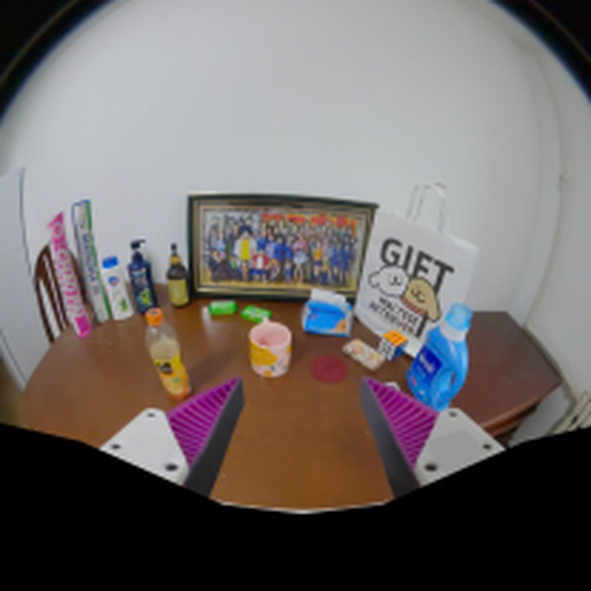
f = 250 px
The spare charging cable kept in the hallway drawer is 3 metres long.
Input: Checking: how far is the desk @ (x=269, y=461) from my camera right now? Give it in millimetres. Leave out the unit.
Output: 378
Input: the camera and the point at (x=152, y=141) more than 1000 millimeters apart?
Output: nope
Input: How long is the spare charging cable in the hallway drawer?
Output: The spare charging cable is 3 metres long.
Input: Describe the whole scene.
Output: A brown wooden table stands by a plain white wall, with bottles, boxes, a mug, a pack of tissues and a white bag on it. A framed group photo leans at the back. Two gripper fingers with purple ridged pads reach in from the bottom.
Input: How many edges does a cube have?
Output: Twelve edges
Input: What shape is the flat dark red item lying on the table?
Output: Round
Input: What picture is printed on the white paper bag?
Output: Two cartoon dogs
